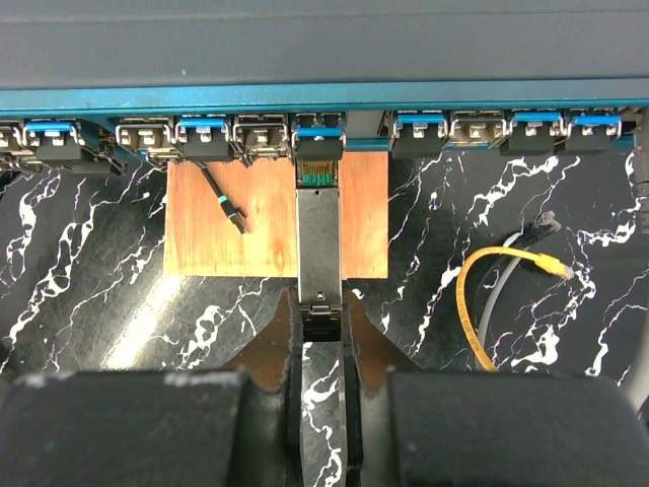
1. Give the depth of the surface at (574,58) relative to the camera. Tell me briefly.
3.6 inches or so.
2. Give the depth of the surface at (232,245) relative to the camera. Tell me briefly.
15.5 inches or so.
3. Give the depth of the surface at (162,30) relative to the camera. Tell me briefly.
3.6 inches or so.
4. Give the depth of the surface at (429,138) relative to the camera. Tell me briefly.
4.0 inches or so.
